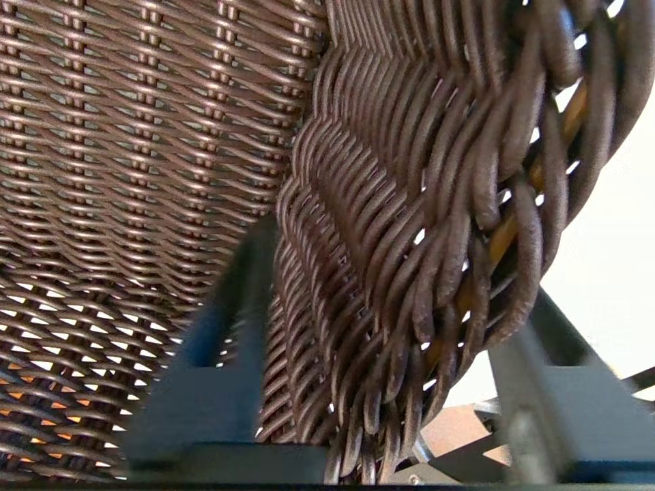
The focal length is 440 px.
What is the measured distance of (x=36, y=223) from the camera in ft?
0.700

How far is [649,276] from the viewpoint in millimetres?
228

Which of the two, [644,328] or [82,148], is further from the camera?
[644,328]

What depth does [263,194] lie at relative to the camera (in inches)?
7.95

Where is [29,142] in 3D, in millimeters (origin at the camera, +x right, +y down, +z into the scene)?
(-132, -46, 194)

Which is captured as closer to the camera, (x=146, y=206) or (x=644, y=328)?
(x=146, y=206)

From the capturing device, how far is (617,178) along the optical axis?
20.5cm

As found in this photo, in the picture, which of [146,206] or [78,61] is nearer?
[78,61]

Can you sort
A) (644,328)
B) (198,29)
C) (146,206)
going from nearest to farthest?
1. (198,29)
2. (146,206)
3. (644,328)

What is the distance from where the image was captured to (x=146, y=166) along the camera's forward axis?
0.197 m

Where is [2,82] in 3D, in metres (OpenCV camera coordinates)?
(-0.134, -0.068, 0.181)

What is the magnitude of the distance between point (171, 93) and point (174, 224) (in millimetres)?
62

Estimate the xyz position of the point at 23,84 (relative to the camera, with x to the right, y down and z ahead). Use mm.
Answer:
(-126, -67, 181)

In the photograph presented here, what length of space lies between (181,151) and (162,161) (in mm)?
11

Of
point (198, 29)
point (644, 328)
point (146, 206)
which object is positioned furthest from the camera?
point (644, 328)

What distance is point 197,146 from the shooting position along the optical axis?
19.2 centimetres

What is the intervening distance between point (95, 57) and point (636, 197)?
9.75 inches

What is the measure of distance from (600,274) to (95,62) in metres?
0.257

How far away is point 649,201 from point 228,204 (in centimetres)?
20.0

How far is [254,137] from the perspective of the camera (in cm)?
19.0

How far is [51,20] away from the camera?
0.556 ft

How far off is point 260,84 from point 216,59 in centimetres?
1.9

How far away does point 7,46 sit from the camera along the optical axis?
17.4 centimetres
